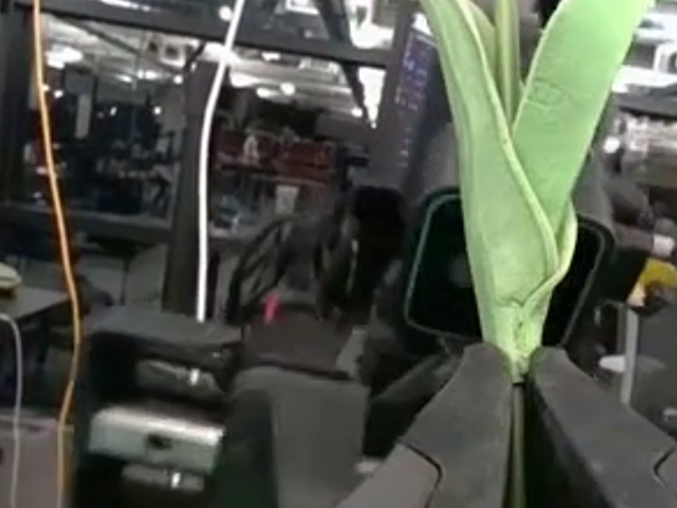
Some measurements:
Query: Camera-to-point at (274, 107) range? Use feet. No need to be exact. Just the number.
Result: 4
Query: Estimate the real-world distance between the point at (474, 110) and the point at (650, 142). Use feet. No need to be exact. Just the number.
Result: 12
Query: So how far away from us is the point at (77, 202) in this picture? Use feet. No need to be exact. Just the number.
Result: 11
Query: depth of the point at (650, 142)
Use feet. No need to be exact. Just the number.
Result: 11
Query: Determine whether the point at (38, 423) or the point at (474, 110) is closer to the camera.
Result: point at (474, 110)
